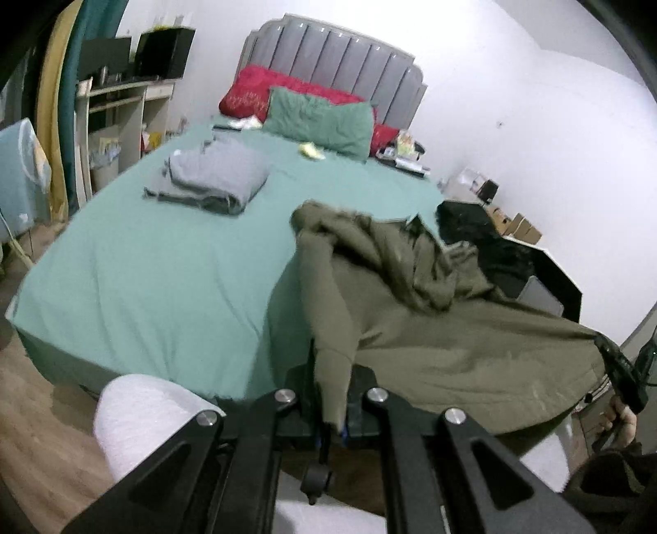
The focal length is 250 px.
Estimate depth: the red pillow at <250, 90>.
Around 124.1 centimeters.
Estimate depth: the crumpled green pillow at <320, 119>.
Around 125.4 centimeters.
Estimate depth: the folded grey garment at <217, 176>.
Around 54.5 centimeters.
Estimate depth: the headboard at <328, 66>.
Around 148.3 centimeters.
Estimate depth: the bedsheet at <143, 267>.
Around 39.0 centimeters.
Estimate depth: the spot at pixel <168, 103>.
Around 134.4 centimeters.
